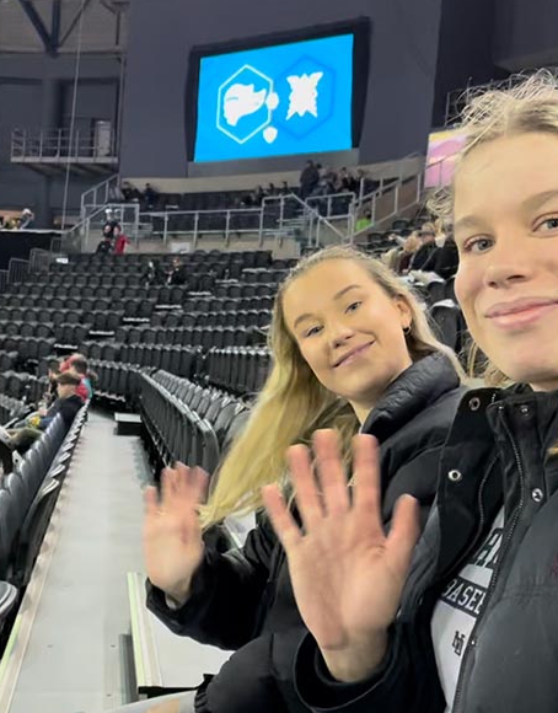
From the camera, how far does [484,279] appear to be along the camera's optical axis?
58 centimetres

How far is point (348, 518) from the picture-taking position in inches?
25.2

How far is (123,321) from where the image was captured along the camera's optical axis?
28.9 ft

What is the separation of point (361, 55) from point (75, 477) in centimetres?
844

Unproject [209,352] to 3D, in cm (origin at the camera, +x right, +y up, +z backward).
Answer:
(-53, 3, -603)

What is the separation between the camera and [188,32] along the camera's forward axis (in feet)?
40.4

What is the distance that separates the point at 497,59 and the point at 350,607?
10.7 meters

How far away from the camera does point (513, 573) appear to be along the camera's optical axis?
49 centimetres

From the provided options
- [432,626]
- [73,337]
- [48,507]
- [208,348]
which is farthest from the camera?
[73,337]

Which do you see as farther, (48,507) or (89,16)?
(89,16)

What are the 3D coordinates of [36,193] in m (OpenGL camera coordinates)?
(-4.61, 3.10, -14.92)

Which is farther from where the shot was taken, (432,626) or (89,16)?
(89,16)

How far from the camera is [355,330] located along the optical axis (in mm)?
986

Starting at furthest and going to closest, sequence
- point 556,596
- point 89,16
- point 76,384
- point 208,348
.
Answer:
point 89,16, point 208,348, point 76,384, point 556,596

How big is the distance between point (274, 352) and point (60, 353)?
7.50 meters

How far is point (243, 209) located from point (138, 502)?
295 inches

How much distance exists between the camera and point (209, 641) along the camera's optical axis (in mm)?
1014

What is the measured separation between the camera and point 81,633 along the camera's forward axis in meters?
1.83

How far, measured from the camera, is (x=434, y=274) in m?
3.79

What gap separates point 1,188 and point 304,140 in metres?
6.72

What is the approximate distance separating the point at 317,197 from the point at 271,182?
224 centimetres

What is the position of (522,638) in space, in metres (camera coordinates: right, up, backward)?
(0.14, -0.16, -0.46)

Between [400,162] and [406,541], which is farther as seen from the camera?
[400,162]
